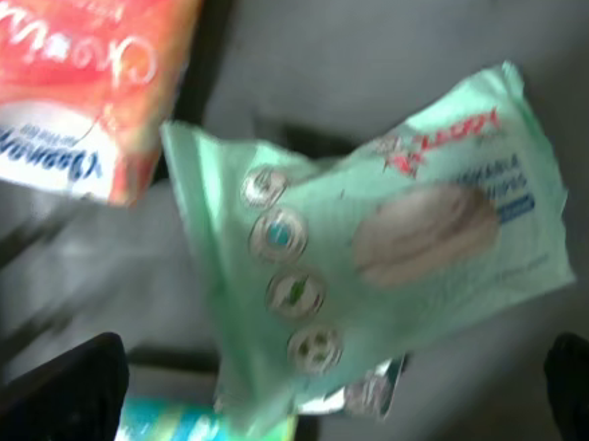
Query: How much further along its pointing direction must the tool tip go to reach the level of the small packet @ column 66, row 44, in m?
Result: 0.048 metres
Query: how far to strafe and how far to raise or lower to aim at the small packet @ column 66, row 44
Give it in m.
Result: left 0.069 metres, up 0.060 metres
